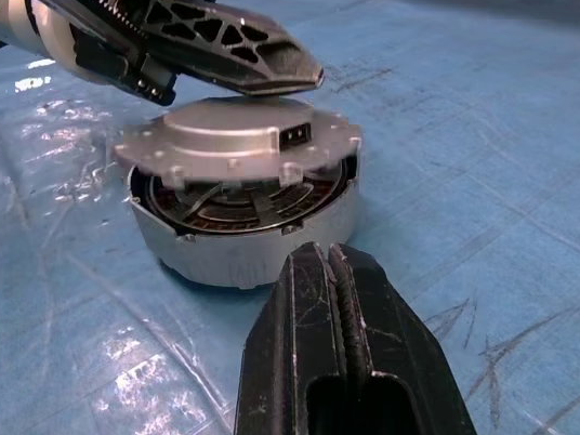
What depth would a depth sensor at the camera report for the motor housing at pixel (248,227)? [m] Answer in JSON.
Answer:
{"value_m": 0.143}
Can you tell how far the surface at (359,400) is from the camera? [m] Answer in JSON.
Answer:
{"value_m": 0.063}
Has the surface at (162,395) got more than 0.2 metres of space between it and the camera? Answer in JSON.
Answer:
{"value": false}
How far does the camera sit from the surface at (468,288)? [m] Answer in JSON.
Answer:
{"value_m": 0.160}
